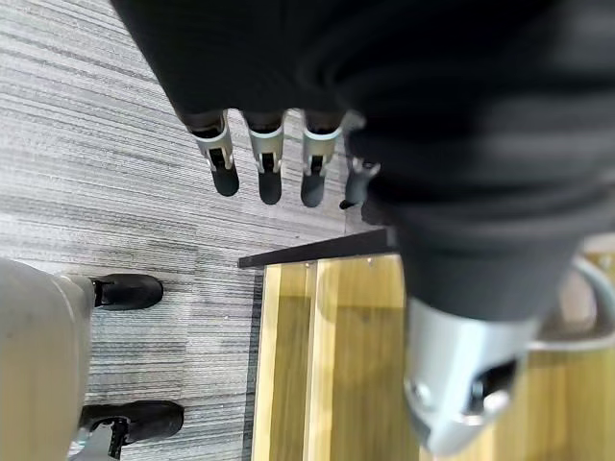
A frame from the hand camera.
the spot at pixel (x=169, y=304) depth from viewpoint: 55 centimeters
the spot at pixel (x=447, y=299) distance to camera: 7 centimeters
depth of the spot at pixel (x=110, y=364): 51 centimeters
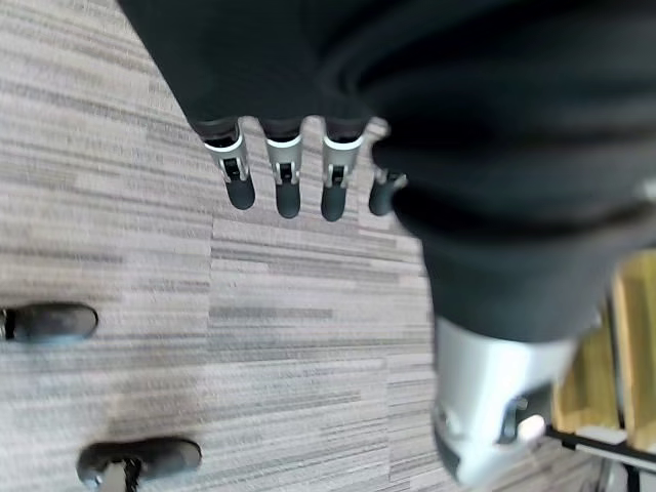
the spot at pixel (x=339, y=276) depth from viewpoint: 70 centimeters
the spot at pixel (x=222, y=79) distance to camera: 7 centimeters
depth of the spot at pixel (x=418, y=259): 82 centimeters
